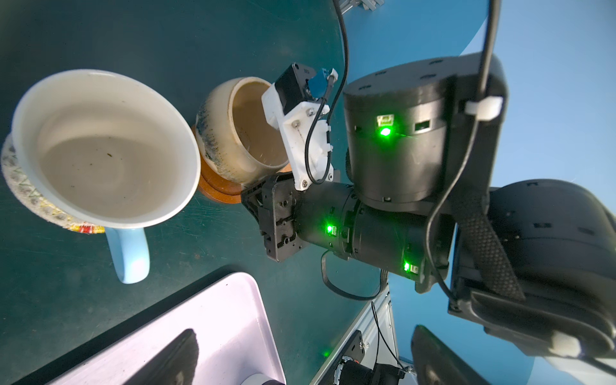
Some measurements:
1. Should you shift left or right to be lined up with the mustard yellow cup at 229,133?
left
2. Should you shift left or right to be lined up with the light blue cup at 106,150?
left
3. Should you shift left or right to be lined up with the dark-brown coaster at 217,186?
left
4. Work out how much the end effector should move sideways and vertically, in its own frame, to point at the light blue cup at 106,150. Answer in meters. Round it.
left by 0.17 m, up by 0.05 m
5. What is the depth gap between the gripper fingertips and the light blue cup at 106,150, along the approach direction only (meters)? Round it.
about 0.14 m
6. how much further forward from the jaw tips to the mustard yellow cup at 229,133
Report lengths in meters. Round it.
about 0.15 m
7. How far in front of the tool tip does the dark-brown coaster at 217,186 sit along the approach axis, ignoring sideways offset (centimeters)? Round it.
about 19 cm
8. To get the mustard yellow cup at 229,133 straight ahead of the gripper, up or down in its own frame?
up
